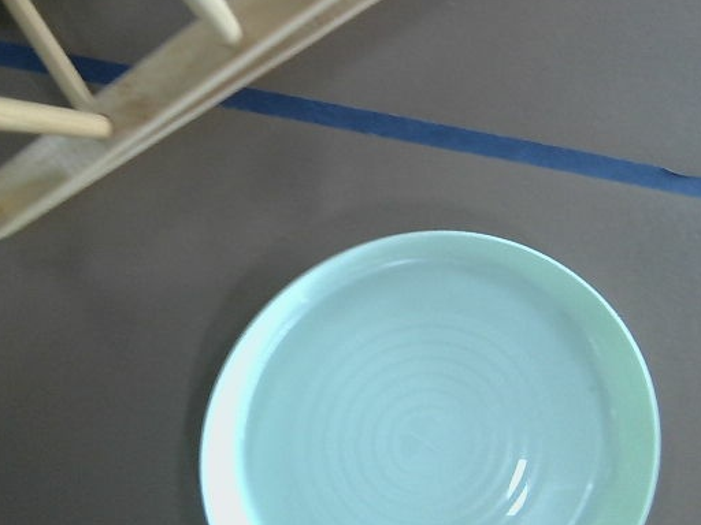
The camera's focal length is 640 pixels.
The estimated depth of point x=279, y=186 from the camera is 11 inches.
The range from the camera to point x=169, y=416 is 11 inches.
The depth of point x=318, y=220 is 11 inches.
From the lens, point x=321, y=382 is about 11 inches away.
